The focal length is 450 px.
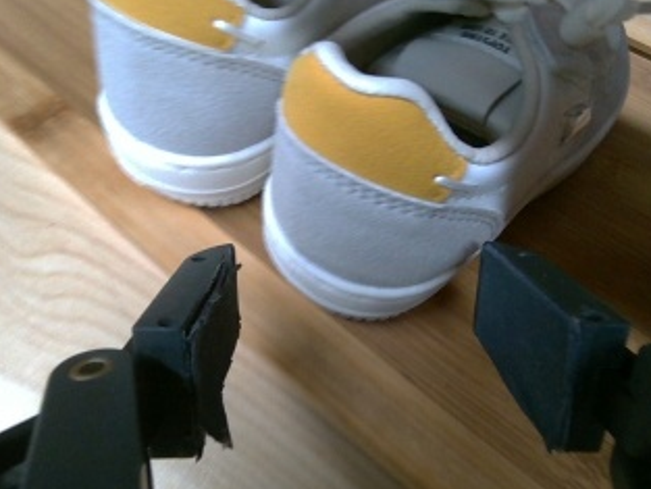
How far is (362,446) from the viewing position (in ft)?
0.396

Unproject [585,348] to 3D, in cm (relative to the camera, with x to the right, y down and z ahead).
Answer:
(3.9, 1.6, 6.8)

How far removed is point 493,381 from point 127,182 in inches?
5.32

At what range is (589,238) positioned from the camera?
15.7 cm

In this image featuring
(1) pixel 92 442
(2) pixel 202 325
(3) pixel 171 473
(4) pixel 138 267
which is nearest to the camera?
(1) pixel 92 442

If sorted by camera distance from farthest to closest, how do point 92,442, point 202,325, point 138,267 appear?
point 138,267 → point 202,325 → point 92,442

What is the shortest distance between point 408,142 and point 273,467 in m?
0.089

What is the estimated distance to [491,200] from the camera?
8.9cm

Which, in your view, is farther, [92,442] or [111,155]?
[111,155]

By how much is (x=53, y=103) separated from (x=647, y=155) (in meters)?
0.234

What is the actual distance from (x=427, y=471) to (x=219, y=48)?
12.2 centimetres

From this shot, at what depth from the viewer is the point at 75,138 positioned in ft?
0.542

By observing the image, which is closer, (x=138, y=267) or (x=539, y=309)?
(x=539, y=309)

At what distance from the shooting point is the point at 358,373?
0.427ft

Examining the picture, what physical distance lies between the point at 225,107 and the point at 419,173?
0.065m

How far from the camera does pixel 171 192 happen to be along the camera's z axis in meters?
0.146

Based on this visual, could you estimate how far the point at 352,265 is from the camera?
10.1cm

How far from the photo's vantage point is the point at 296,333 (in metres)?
0.135

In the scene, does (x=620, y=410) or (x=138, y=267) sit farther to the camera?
(x=138, y=267)

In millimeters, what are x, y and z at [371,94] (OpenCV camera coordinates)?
(8, -26, 78)

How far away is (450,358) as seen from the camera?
5.26 inches

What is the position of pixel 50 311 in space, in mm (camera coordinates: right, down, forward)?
(-83, 20, 135)
